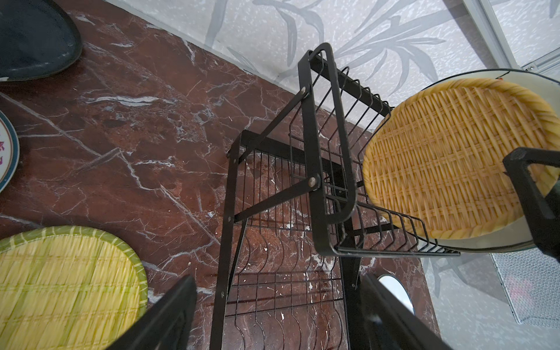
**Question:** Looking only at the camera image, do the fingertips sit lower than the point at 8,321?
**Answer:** no

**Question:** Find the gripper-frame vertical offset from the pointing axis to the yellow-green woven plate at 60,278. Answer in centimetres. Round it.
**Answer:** 11 cm down

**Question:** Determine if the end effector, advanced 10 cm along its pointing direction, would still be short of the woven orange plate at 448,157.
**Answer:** yes

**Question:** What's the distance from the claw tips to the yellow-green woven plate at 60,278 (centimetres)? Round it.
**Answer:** 29 cm

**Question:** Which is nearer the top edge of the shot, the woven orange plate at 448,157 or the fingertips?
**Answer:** the woven orange plate at 448,157

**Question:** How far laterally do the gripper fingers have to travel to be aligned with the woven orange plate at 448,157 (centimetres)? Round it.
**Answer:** 21 cm right

